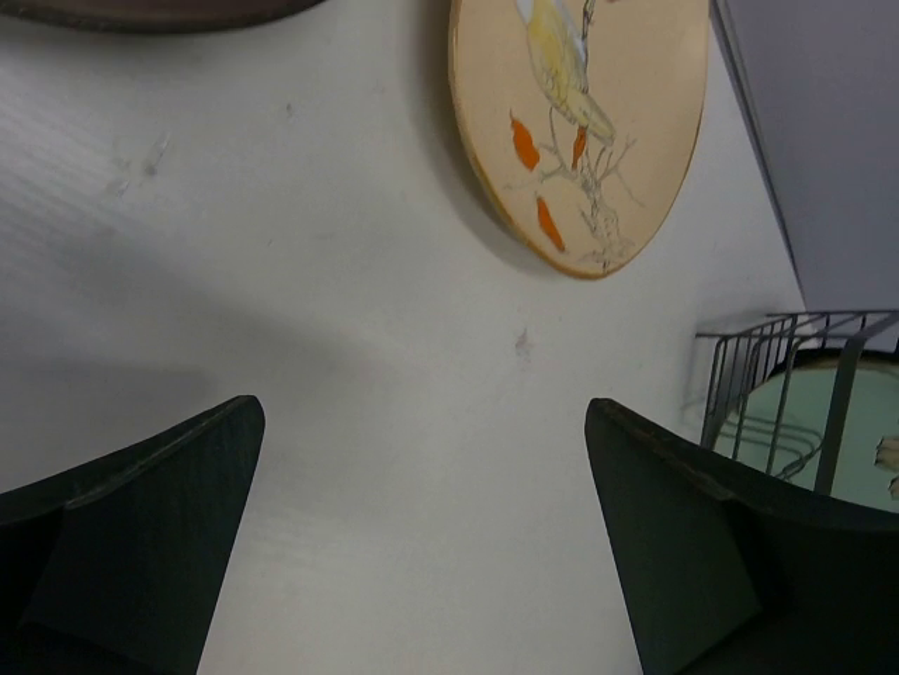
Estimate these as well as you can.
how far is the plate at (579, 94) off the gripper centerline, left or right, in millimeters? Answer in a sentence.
To be in line with the plate at (579, 94), the fingertips should slide 71 mm to the right.
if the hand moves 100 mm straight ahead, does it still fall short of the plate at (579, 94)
yep
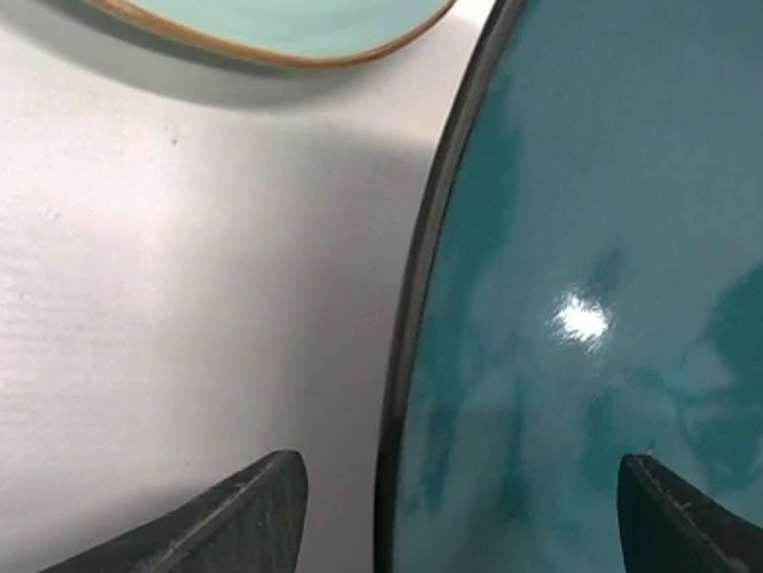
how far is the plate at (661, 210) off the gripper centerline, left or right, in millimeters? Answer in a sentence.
To be in line with the plate at (661, 210), the fingertips should slide 44 mm to the right.
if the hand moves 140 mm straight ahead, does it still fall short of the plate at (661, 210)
nope
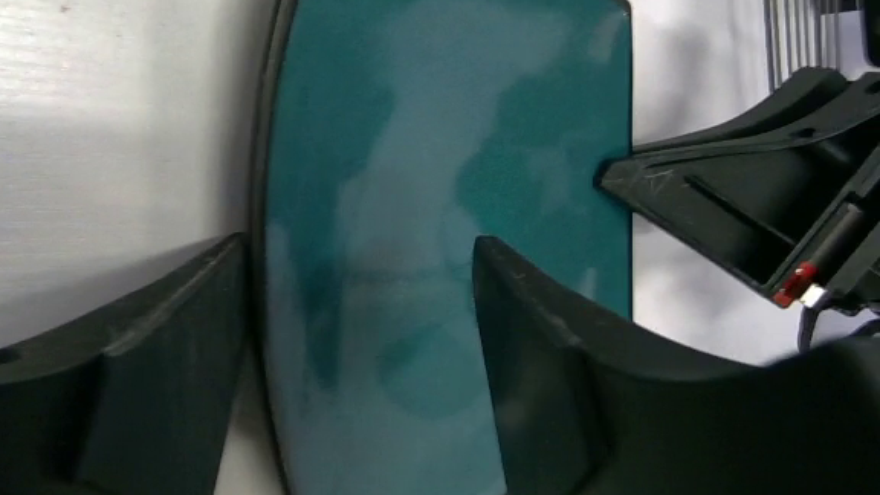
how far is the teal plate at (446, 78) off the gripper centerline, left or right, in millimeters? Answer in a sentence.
To be in line with the teal plate at (446, 78), the fingertips should slide 23 mm to the right.
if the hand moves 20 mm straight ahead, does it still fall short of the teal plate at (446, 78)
yep
